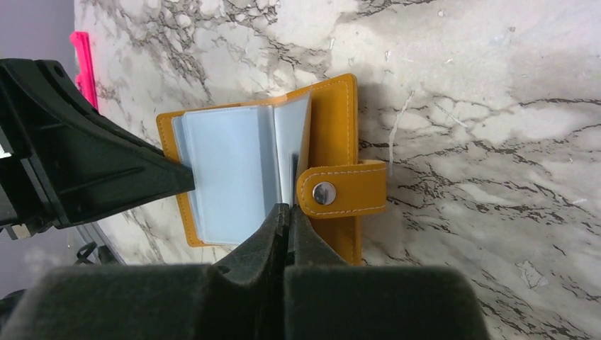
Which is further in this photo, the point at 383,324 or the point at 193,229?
the point at 193,229

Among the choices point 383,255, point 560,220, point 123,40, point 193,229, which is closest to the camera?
point 560,220

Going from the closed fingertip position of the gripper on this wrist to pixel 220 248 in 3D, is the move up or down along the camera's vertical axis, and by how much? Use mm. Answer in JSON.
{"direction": "down", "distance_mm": 50}

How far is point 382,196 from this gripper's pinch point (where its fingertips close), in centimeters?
4.4

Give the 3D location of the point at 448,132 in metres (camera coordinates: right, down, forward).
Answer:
(0.067, -0.018, 0.140)

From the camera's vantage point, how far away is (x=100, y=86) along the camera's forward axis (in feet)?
1.362

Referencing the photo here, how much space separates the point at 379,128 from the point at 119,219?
0.410 m

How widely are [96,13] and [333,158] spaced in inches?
16.49

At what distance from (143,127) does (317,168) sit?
28.7 centimetres

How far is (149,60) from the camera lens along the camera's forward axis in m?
0.315

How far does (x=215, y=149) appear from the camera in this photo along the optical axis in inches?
8.10

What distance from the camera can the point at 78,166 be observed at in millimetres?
190

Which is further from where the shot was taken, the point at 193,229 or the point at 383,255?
the point at 193,229

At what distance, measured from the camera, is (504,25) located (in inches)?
4.79

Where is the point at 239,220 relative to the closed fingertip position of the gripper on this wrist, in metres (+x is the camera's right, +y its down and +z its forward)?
(-0.038, 0.015, 0.063)

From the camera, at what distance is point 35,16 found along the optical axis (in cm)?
45.4

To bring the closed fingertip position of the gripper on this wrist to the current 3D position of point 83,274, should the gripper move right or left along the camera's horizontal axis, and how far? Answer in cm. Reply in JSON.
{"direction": "left", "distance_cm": 1.9}

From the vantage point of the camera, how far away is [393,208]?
162mm

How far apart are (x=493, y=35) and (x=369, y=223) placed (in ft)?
0.345

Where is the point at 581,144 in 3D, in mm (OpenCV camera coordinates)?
(102, -10, 111)

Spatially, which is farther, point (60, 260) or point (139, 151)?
point (60, 260)

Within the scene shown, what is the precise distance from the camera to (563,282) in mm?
119

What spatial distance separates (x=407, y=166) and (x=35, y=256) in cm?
74.9

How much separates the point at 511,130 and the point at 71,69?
62.7 cm

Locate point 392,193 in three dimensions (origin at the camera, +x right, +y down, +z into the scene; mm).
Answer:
(47, 12, 161)

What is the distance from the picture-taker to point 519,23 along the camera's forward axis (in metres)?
0.119

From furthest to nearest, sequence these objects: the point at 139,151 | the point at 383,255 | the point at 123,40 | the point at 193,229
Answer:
the point at 123,40, the point at 193,229, the point at 139,151, the point at 383,255
